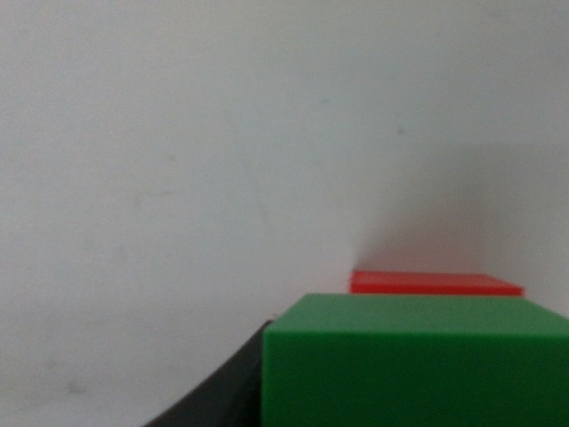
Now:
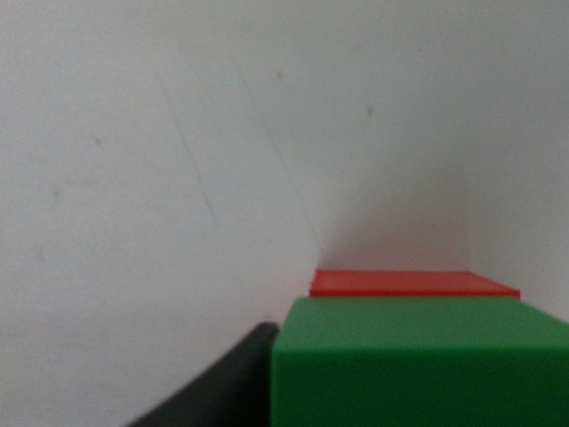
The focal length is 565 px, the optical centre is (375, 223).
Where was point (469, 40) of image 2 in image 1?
[487, 73]
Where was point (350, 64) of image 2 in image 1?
[384, 94]
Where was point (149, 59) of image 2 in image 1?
[215, 90]
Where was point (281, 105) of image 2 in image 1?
[325, 129]
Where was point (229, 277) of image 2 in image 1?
[280, 275]
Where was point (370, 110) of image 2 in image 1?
[401, 134]
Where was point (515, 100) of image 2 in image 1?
[527, 125]
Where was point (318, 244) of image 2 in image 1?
[355, 248]
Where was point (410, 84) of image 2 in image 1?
[435, 111]
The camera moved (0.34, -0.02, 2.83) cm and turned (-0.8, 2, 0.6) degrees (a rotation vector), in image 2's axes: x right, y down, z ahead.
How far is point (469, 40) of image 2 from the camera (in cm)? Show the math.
Same point in image 1: (487, 73)
Lens distortion: small
With the camera's turn undone = (487, 73) rotated by (0.8, -2, -0.6) degrees = (465, 64)
Parallax in y = 64 - 40 = 24 px
Pixels from centre = 64 - 223 = -159 px
Depth = (focal length * move down - pixels from centre * move ahead) / parallax = (565 * (-0.02) - (-159) * 2.83) / 24 = (-11.3 - (-449.97)) / 24 = 438.67 / 24 = 18.3 cm
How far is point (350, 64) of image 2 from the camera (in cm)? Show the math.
Same point in image 1: (384, 94)
Lens distortion: small
With the camera's turn undone = (384, 94) rotated by (0.8, -2, -0.6) degrees = (363, 86)
Parallax in y = 86 - 64 = 22 px
Pixels from centre = 86 - 223 = -137 px
Depth = (focal length * move down - pixels from centre * move ahead) / parallax = (565 * (-0.02) - (-137) * 2.83) / 22 = (-11.3 - (-387.71)) / 22 = 376.41 / 22 = 17.1 cm
